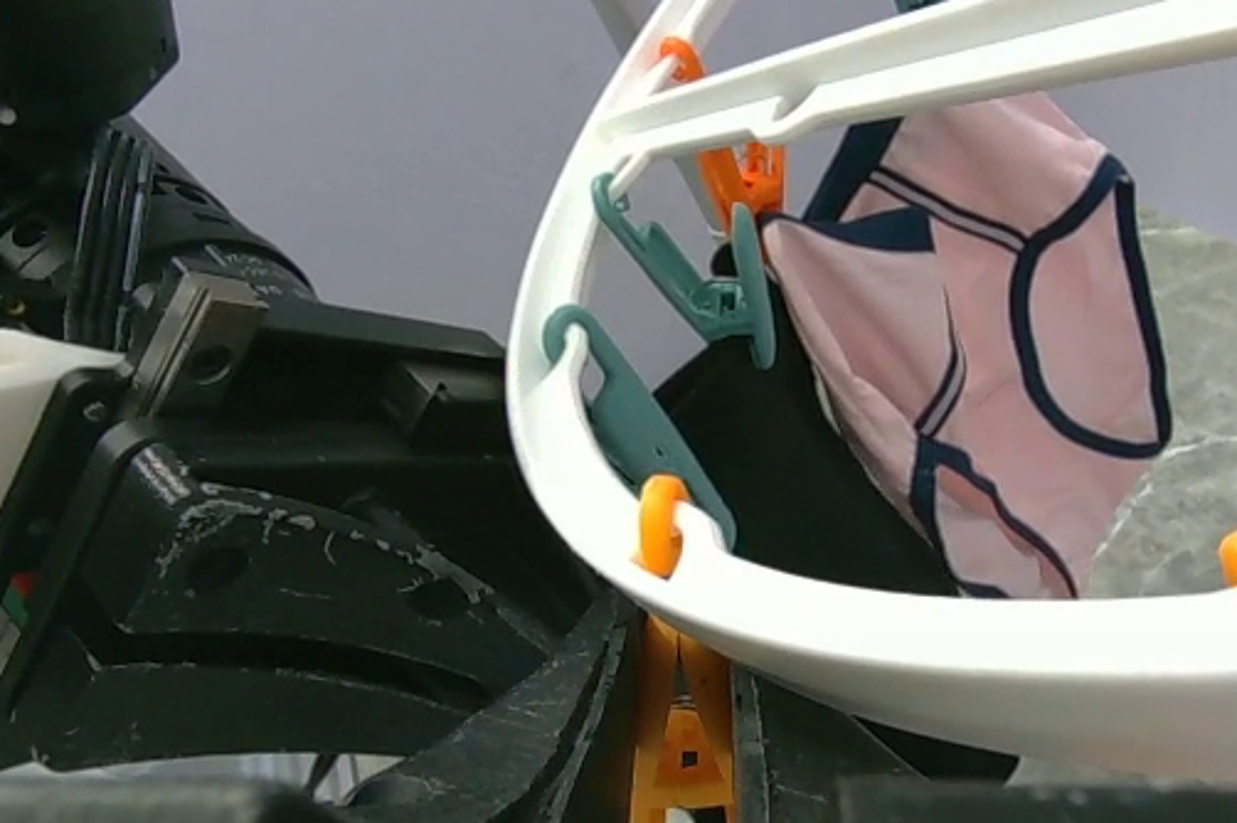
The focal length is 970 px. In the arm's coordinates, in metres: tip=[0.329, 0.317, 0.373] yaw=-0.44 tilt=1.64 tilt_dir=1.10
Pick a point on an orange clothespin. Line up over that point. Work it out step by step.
Orange clothespin: pixel (683, 770)
Where the gripper would land: (686, 613)
Offset right in the picture ~ -0.001 m
Offset up in the picture ~ -0.024 m
Picture right, in the arm's axes = (cos(yaw), sin(yaw)) = (cos(-0.44), sin(-0.44)) = (0.905, -0.426)
Picture up, in the arm's axes = (-sin(yaw), cos(yaw)) = (0.426, 0.905)
Move = offset right * picture right + offset up * picture up = -0.001 * (0.905, -0.426) + (-0.024) * (0.426, 0.905) = (-0.011, -0.021) m
New position = tip + move = (0.329, 0.317) + (-0.011, -0.021) = (0.318, 0.296) m
Distance to move = sqrt((-0.011)**2 + (-0.021)**2) = 0.024 m
Lined up already (within 0.02 m)? 0.024 >= 0.02, so no
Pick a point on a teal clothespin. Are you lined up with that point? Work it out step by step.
Teal clothespin: pixel (634, 429)
Where the gripper would land: (686, 613)
Offset right in the picture ~ -0.006 m
Offset up in the picture ~ 0.034 m
Picture right, in the arm's axes = (cos(yaw), sin(yaw)) = (cos(-0.44), sin(-0.44)) = (0.905, -0.426)
Picture up, in the arm's axes = (-sin(yaw), cos(yaw)) = (0.426, 0.905)
Move = offset right * picture right + offset up * picture up = -0.006 * (0.905, -0.426) + 0.034 * (0.426, 0.905) = (0.009, 0.033) m
New position = tip + move = (0.329, 0.317) + (0.009, 0.033) = (0.338, 0.350) m
Distance to move = sqrt(0.009**2 + 0.033**2) = 0.034 m
Lined up (within 0.02 m)? 0.034 >= 0.02, so no
